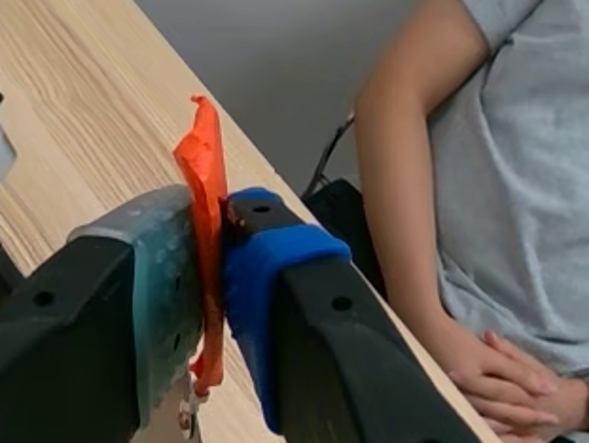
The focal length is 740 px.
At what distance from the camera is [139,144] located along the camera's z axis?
1.795ft

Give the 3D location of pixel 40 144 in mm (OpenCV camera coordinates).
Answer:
(-174, -53, 504)

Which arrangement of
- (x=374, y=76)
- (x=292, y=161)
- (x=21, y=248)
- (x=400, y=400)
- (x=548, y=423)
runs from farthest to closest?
1. (x=292, y=161)
2. (x=374, y=76)
3. (x=548, y=423)
4. (x=21, y=248)
5. (x=400, y=400)

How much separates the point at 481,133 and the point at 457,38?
0.360ft

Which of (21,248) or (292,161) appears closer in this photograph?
(21,248)

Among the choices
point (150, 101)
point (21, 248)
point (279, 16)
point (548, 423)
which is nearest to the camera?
point (21, 248)

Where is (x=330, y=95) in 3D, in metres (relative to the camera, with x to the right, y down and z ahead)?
(0.054, -0.191, 1.122)

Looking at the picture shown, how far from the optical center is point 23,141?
500mm

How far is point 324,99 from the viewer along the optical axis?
3.691 ft

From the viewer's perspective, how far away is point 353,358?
0.079 m

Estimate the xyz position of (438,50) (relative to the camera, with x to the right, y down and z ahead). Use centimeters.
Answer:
(15.9, -19.0, 81.8)

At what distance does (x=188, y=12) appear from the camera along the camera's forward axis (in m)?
0.996

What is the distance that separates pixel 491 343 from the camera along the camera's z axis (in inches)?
28.99

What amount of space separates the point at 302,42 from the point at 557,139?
414 mm

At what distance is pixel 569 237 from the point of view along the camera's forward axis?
761 mm

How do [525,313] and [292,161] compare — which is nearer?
[525,313]

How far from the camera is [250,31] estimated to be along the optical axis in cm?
102.4

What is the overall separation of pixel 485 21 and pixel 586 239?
25.5 centimetres

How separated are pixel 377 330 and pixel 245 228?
0.115ft

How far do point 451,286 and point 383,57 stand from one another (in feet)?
0.900

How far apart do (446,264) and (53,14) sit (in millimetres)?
464

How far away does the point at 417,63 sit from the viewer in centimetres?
82.3

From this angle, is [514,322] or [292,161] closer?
[514,322]
